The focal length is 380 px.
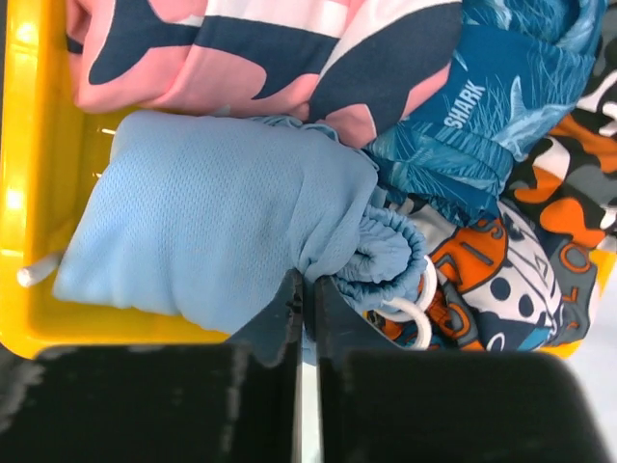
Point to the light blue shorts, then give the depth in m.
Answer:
(212,222), 0.147 m

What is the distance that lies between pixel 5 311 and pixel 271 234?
0.373 feet

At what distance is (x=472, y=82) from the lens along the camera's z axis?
17.4 cm

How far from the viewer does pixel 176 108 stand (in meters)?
0.166

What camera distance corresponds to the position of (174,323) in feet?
0.629

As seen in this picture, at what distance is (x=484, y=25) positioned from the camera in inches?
6.81

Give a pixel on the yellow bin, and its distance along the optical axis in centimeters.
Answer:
[28,193], 14.4 centimeters

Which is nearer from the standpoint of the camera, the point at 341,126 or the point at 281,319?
the point at 281,319

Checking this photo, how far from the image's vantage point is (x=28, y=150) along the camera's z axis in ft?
0.457

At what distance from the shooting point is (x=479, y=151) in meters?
0.179

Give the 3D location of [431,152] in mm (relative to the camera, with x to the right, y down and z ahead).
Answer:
(57, -39, 180)

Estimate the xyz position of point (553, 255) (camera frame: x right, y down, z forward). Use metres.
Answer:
(0.157, 0.014, 0.243)

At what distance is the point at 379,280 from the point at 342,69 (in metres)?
0.092

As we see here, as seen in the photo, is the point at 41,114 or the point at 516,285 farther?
the point at 516,285

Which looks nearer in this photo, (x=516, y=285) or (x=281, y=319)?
(x=281, y=319)

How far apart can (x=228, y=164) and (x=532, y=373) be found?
0.132 meters

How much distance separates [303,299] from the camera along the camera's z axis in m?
0.115

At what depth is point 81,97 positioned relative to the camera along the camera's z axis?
5.83 inches

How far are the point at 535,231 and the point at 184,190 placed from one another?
20.9cm
